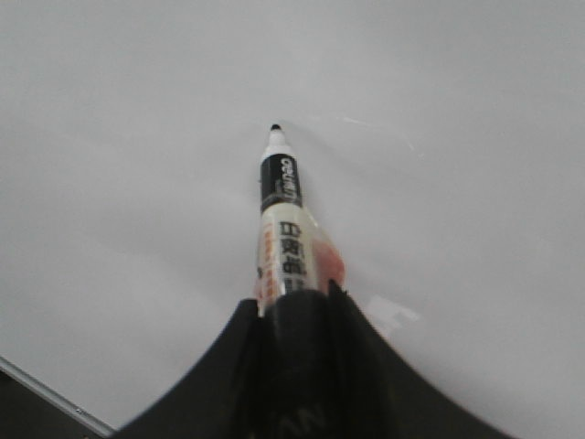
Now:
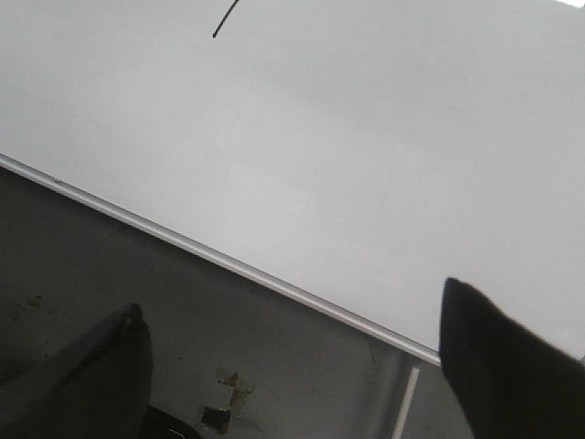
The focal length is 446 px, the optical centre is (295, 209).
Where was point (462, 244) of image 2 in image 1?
out of view
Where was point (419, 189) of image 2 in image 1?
out of view
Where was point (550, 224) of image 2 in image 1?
out of view
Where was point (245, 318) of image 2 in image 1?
out of view
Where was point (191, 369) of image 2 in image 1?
out of view
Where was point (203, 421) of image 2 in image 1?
out of view
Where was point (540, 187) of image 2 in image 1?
out of view
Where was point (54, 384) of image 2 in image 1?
on the gripper
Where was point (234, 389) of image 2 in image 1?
out of view
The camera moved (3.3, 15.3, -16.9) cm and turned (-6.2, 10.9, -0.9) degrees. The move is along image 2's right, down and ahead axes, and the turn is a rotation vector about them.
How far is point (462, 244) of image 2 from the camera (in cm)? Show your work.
Same point in image 1: out of view, so can't triangulate
Estimated depth ~ 42.1 cm
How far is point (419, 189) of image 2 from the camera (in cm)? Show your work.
Same point in image 1: out of view, so can't triangulate
Estimated depth ~ 40.7 cm
